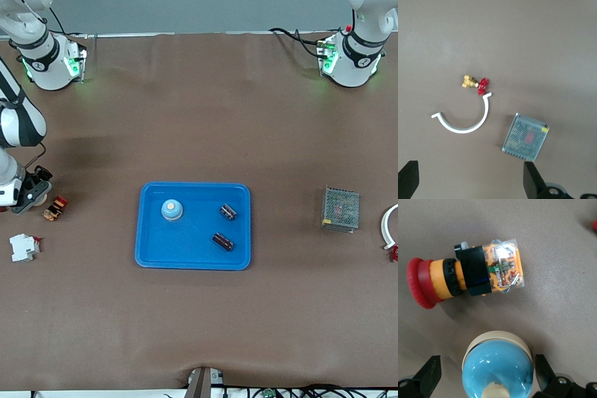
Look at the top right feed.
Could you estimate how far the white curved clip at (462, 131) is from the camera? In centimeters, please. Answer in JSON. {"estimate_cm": 54.6}
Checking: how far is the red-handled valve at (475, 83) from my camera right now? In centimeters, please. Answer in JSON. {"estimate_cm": 51.9}
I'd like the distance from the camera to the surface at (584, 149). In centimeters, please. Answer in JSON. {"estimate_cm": 58.2}
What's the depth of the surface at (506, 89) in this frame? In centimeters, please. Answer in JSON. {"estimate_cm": 54.8}
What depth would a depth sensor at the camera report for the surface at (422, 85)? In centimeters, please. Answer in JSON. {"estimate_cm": 54.2}
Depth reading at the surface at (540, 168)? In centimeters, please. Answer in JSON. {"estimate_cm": 59.2}
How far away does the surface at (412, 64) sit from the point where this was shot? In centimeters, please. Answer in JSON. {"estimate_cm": 53.1}
